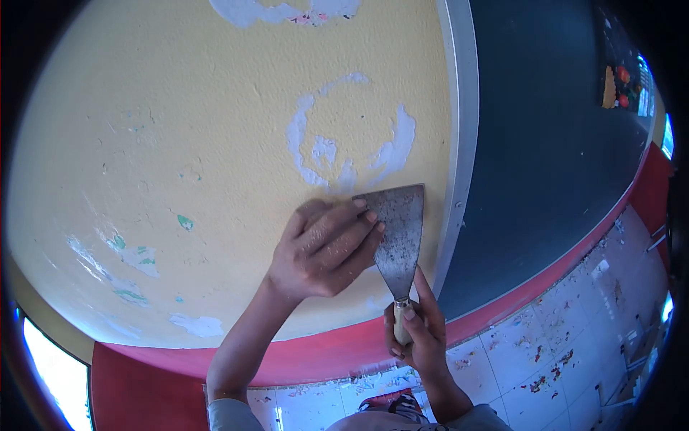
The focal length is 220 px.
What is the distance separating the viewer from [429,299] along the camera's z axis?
223mm

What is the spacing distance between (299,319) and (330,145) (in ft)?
1.161

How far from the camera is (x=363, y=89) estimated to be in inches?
5.45

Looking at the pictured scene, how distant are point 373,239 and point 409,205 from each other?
0.052 metres

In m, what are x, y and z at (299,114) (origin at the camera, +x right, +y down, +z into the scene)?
(-0.033, -0.079, 0.143)

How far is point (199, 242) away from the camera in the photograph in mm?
206

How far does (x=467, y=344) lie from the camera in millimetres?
1349

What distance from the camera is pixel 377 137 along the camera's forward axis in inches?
6.62

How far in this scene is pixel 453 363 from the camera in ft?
4.228

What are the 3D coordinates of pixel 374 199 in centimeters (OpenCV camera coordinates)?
(2.8, -2.3, 20.7)

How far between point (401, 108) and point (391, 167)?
5.5 cm

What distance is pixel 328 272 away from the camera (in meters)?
0.173

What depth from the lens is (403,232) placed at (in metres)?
0.217

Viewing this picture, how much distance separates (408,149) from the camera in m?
0.180

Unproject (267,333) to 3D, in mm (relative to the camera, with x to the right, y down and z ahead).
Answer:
(-94, 132, 235)

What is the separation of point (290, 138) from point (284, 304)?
0.170 meters

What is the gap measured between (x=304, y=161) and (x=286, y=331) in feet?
1.317

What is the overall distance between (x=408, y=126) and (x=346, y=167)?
0.063 meters
